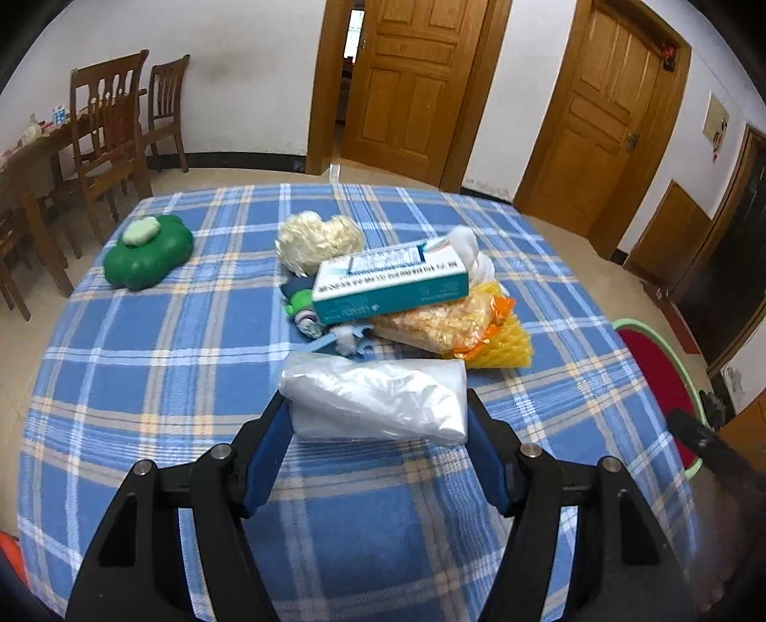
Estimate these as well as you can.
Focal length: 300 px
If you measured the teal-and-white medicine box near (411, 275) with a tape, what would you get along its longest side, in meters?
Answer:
around 0.087 meters
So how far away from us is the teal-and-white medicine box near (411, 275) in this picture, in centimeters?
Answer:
Somewhere near 16.2 centimeters.
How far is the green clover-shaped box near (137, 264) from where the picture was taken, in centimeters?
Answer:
Its depth is about 17.8 centimeters.
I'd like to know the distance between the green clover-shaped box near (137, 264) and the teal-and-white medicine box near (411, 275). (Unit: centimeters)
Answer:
roughly 21.8 centimeters
